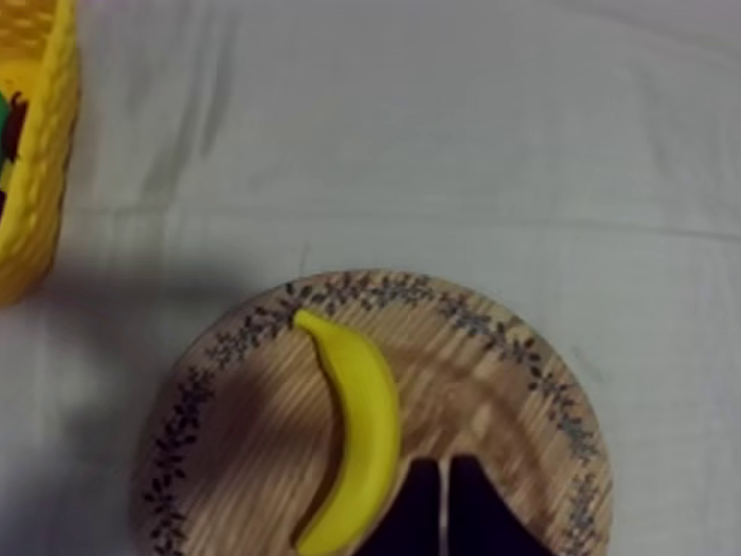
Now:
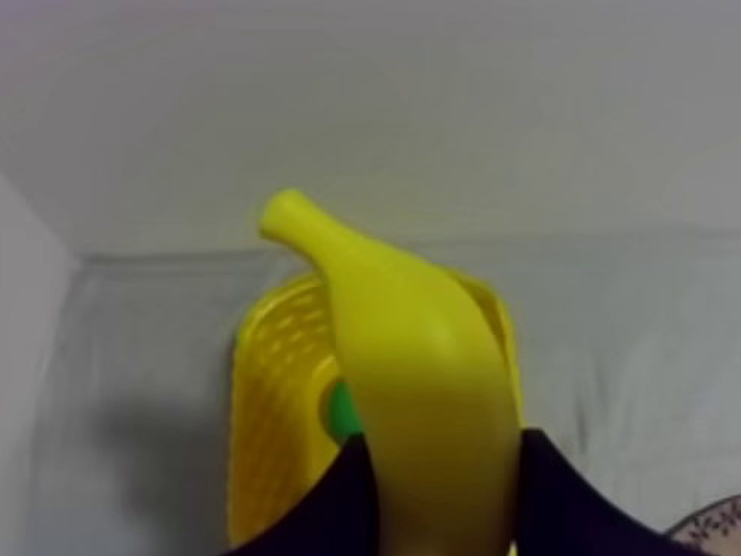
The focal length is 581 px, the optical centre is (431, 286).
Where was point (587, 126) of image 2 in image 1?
out of view
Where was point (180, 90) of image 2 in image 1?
out of view
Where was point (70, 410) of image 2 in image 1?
out of view
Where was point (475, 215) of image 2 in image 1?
out of view
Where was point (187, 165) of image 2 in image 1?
out of view
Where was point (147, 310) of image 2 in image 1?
out of view
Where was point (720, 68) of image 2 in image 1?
out of view
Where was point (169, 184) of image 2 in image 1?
out of view
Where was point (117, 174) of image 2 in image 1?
out of view
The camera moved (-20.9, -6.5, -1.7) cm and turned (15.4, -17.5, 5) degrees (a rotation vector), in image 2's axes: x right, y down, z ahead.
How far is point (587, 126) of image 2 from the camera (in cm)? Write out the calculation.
Match in image 1: out of view, so can't triangulate
Depth ≈ 43.5 cm
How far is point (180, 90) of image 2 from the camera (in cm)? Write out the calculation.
Match in image 1: out of view, so can't triangulate
Depth ≈ 39.5 cm
